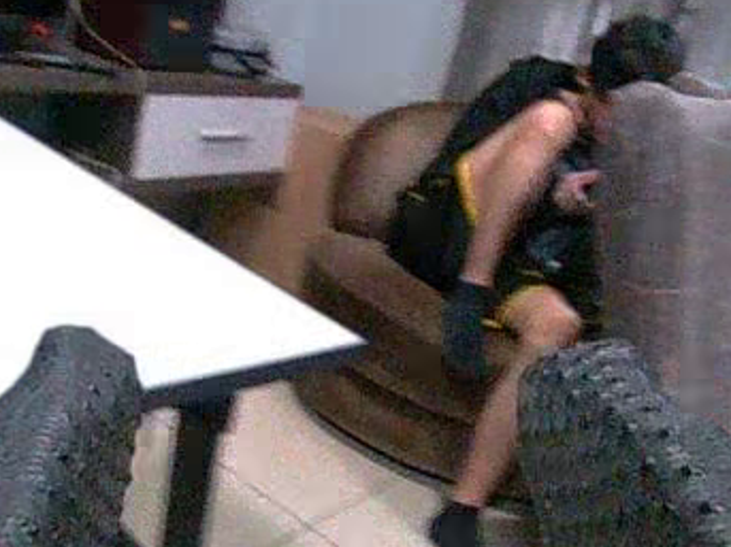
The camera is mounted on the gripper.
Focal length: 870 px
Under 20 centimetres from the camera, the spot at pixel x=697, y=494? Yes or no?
yes
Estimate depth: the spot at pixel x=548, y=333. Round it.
Around 145 centimetres.
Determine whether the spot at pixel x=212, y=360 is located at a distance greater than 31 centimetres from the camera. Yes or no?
yes
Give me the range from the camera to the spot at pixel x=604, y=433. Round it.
Roughly 9 centimetres.
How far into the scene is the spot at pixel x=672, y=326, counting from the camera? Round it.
Somewhere near 66 centimetres.
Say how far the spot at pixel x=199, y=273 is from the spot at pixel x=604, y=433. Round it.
The distance is about 53 centimetres.
